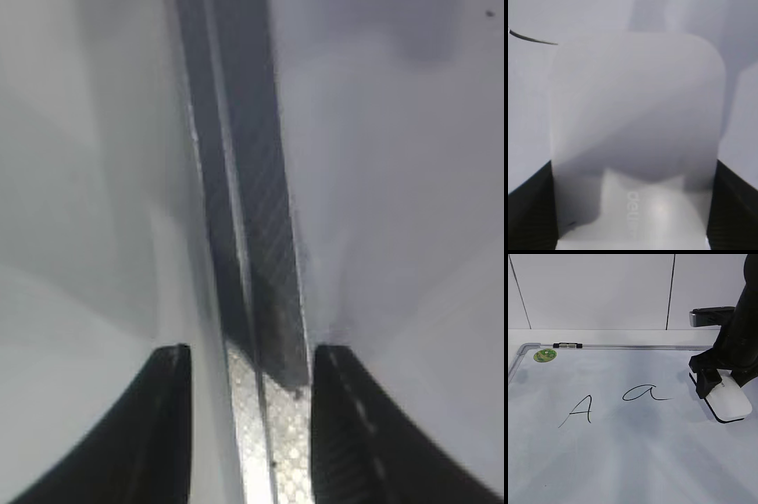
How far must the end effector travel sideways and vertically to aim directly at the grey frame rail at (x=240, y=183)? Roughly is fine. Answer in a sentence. Move 2 mm to the left and 34 mm up to align with the grey frame rail at (x=240, y=183).
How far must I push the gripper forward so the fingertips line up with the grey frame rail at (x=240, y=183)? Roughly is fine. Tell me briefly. Roughly 17 mm.
